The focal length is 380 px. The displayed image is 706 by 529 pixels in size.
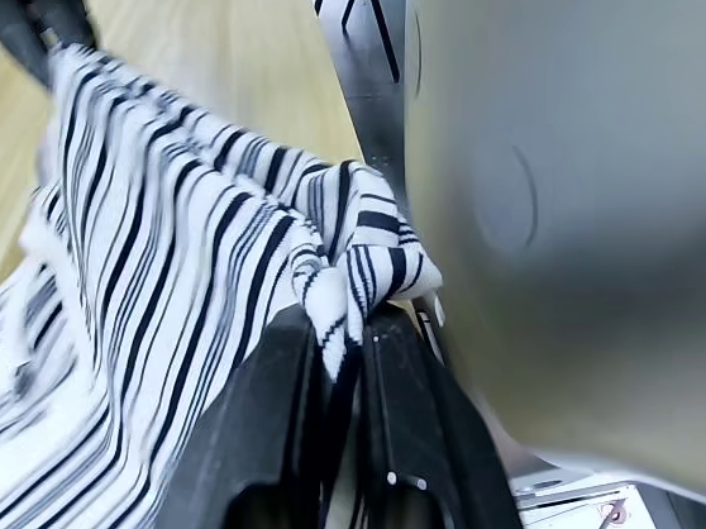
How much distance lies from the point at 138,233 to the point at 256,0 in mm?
465

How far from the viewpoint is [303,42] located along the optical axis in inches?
16.41

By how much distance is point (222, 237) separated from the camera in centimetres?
12.7

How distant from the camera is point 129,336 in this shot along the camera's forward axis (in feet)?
0.474

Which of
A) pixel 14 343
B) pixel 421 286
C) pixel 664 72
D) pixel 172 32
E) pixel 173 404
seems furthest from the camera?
pixel 172 32

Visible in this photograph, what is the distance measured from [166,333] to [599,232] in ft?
0.432

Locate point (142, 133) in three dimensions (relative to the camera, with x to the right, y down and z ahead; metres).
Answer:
(-0.080, -0.050, 0.150)

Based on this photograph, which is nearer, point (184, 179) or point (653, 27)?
point (653, 27)

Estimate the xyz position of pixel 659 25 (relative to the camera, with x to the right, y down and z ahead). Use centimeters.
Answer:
(5.0, -3.9, 6.4)

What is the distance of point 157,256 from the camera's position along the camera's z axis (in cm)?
15.0

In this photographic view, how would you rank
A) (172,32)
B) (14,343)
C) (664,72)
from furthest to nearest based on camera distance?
(172,32) → (14,343) → (664,72)

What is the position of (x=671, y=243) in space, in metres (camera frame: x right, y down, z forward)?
(0.057, -0.004, 0.070)

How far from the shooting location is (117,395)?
147mm

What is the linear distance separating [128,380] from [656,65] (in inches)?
6.85

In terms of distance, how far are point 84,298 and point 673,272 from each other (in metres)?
0.209

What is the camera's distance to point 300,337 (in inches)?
2.64

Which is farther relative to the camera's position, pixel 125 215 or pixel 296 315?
pixel 125 215

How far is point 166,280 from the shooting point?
145mm

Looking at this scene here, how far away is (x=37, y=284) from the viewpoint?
0.202 meters

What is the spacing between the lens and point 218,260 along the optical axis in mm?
128

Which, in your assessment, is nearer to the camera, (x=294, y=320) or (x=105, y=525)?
(x=294, y=320)

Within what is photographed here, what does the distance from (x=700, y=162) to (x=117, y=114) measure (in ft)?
0.601
